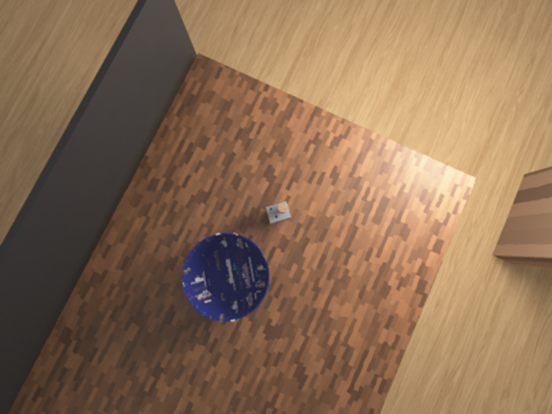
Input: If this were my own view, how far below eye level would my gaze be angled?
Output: 83 degrees
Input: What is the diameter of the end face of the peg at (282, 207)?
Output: 1.0 in
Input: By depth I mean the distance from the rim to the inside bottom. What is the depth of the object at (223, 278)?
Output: 4.2 in
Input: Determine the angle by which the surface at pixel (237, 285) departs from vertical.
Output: 90 degrees
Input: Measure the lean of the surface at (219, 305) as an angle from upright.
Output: 32 degrees
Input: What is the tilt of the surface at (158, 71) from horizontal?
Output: 90 degrees
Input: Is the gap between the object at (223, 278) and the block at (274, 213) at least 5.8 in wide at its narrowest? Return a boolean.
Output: false
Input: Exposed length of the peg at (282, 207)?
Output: 1.3 in
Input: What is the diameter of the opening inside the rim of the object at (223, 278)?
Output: 9.7 in
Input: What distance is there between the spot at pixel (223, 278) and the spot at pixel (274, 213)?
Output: 10.5 in
